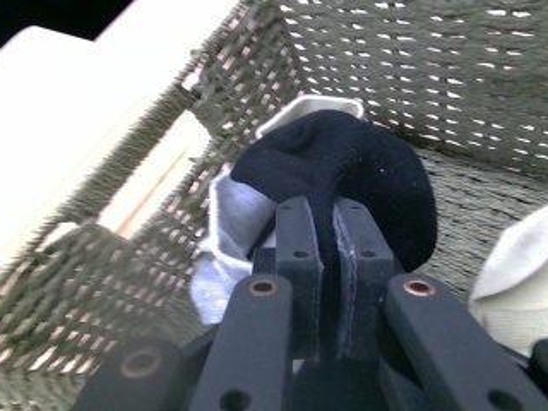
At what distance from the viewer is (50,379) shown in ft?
0.668

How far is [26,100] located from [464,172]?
0.471m

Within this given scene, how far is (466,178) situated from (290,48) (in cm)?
14.5

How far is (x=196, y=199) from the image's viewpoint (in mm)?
239

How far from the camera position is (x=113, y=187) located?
0.631ft

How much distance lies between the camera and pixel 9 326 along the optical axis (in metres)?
0.180

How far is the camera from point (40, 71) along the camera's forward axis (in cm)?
45.9

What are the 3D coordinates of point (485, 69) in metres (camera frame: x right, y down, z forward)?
(0.105, -0.068, 0.181)

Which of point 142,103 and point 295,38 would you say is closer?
point 295,38

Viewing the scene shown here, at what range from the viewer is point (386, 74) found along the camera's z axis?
0.225 m

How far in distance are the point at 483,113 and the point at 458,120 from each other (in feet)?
0.057

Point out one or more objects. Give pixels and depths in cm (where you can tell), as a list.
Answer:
- woven basket [478,71]: 18.4 cm
- grey sock [233,225]
- black sock [351,163]: 12.4 cm

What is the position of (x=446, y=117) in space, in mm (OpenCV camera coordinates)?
(106, -54, 224)

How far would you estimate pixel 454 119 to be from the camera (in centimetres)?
22.1

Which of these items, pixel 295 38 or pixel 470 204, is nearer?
pixel 470 204

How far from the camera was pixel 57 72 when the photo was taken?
43.9cm

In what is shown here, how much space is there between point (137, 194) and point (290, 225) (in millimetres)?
263

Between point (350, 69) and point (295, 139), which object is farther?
point (350, 69)
